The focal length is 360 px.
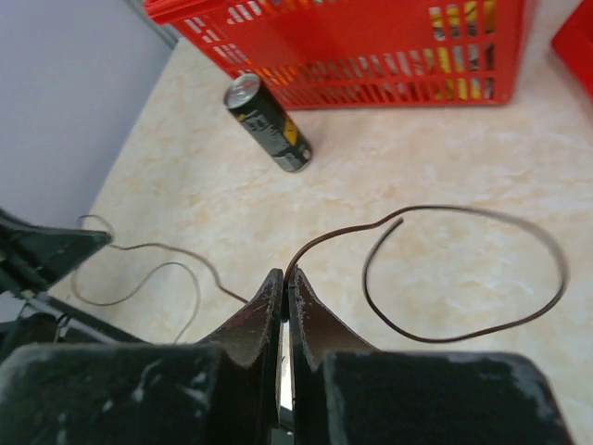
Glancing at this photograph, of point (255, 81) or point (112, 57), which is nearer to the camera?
point (255, 81)

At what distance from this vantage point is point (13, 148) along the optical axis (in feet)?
2.377

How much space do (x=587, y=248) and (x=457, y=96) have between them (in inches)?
8.50

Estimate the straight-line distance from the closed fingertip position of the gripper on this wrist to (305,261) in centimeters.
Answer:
32.4

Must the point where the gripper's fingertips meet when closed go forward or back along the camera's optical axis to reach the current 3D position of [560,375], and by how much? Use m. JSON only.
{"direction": "forward", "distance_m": 0.152}

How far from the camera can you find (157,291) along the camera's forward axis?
0.587 metres

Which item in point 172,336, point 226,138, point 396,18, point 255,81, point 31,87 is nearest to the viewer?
point 396,18

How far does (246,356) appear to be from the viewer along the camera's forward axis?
6.6cm

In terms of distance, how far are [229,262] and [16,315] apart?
561 millimetres

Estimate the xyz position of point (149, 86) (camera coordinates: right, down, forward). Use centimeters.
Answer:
(-38.7, -36.6, 95.0)

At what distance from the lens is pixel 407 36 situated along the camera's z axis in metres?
0.367

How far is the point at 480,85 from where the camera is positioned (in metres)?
0.399

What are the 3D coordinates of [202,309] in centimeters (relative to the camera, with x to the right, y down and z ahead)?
(-13.6, 12.1, 52.4)

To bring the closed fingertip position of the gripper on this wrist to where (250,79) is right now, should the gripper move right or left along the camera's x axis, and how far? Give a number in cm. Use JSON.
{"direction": "left", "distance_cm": 5.2}

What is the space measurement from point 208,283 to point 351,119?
321 millimetres

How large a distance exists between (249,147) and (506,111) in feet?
1.254

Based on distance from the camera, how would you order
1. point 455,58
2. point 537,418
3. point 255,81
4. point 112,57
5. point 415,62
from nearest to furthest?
point 537,418
point 455,58
point 415,62
point 255,81
point 112,57

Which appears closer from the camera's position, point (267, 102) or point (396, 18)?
point (396, 18)

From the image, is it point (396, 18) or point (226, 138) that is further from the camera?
point (226, 138)

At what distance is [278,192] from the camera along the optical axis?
0.545 metres

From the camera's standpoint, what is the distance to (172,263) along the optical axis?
1.955 ft

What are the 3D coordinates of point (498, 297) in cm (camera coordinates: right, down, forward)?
(19.5, 6.9, 34.8)

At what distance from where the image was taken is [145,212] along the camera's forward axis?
27.35 inches

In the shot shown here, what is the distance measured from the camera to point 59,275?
401 mm

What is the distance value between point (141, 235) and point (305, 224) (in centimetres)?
34.7

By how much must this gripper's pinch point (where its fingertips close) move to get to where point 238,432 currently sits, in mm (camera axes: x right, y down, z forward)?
(-3, 4, -108)

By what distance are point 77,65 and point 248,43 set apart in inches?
22.25
